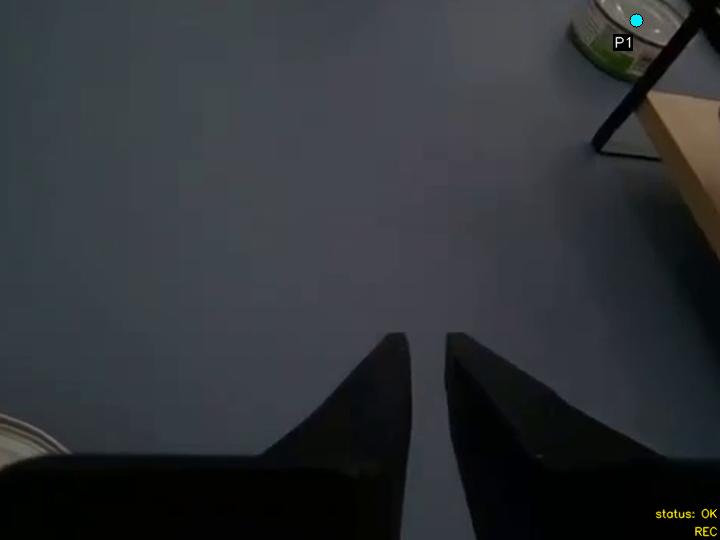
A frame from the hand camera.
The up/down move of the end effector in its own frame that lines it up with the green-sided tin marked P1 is 9.9 centimeters up.
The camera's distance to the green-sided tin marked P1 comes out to 35.7 centimeters.
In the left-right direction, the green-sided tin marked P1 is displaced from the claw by 17.5 centimeters right.
